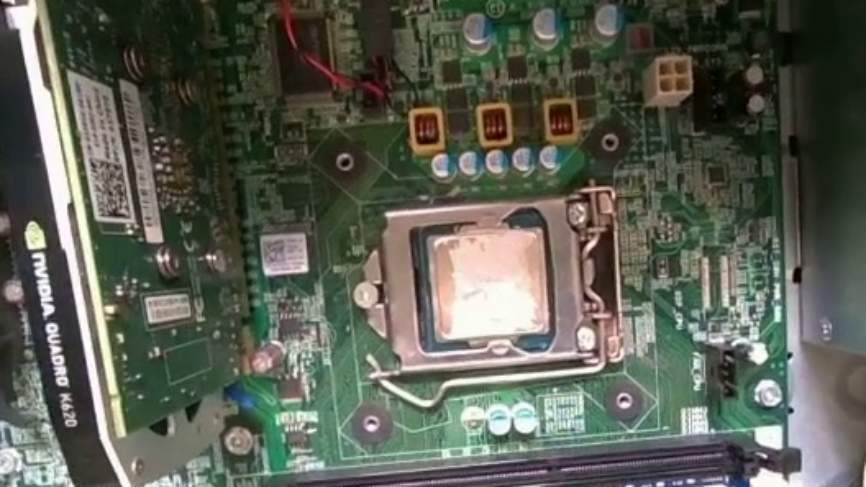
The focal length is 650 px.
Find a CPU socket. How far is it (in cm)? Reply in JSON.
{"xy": [483, 292], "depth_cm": 18.2}
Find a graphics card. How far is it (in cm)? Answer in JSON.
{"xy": [109, 220], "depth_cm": 11.7}
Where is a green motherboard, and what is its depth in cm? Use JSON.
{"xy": [653, 189], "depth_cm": 18.5}
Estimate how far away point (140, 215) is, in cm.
12.7
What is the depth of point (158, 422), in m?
0.134
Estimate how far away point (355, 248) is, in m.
0.184
